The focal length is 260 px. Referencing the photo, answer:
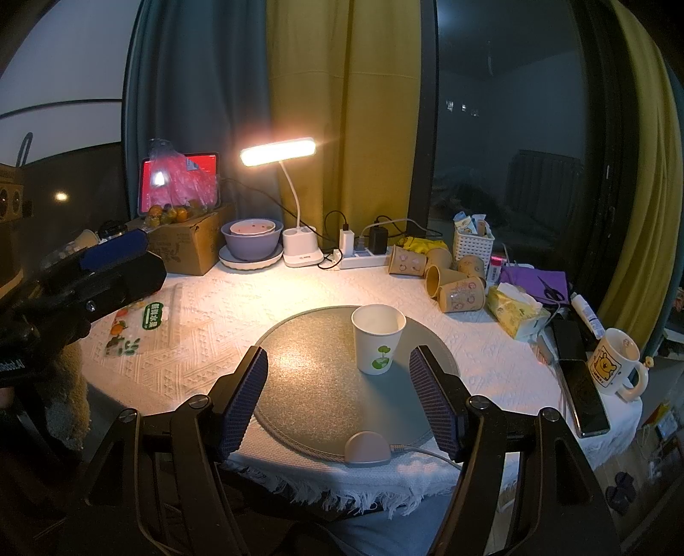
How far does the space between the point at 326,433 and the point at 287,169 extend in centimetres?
58.2

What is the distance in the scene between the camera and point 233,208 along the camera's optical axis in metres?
0.722

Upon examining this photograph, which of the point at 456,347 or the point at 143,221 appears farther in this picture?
the point at 143,221

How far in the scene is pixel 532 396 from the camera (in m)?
0.286

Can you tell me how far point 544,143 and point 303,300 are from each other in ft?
3.152

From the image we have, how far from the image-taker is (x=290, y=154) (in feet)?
1.600

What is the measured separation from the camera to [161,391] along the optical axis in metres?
0.289

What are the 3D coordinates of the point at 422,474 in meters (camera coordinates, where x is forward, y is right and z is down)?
(0.219, 0.092, 0.212)

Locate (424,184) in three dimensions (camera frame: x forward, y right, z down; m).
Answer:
(0.674, 0.241, -0.265)

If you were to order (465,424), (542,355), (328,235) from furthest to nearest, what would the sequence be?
(328,235), (542,355), (465,424)

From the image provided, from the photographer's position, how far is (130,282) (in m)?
0.086

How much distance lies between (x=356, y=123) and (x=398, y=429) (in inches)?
24.47

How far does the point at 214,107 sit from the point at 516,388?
3.072 feet

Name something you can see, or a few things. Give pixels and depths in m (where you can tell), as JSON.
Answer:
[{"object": "mug", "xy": [616, 364]}, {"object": "lit desk lamp", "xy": [278, 151], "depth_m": 0.472}, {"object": "mat", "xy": [316, 385], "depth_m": 0.336}]

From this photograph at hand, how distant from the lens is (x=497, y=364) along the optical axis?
1.176 feet

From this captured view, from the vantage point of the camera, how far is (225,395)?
0.079 meters

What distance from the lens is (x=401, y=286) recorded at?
59.1 cm
